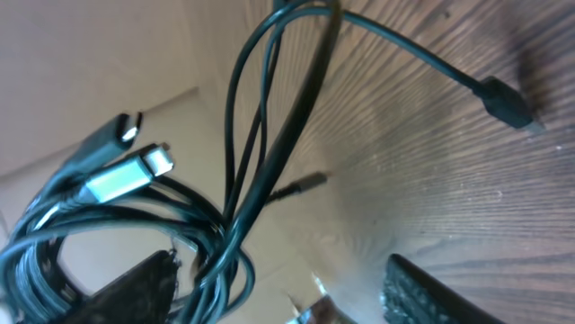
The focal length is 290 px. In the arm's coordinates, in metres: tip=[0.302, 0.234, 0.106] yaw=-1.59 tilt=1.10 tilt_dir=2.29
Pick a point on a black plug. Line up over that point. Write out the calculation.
Black plug: at (504, 102)
Going straight down, the gripper lands at: (491, 118)
Gap right in the image ≈ -0.001 m
Gap up in the image ≈ 0.010 m
Image right, in the arm's axes = (cos(yaw), sin(yaw)) = (cos(-1.59), sin(-1.59)) = (-0.019, -1.000)
Image up, in the arm's axes = (-sin(yaw), cos(yaw)) = (1.000, -0.019)
Move = gap right · image right + gap up · image up = -0.001 · (-0.019, -1.000) + 0.010 · (1.000, -0.019) = (0.010, 0.001) m
Target = tip + move = (0.302, 0.234) + (0.010, 0.001) = (0.312, 0.235) m
Distance to move = √(0.010² + 0.001²) = 0.010 m
Lined up to begin with (within 0.02 m)? 0.010 < 0.02, so yes
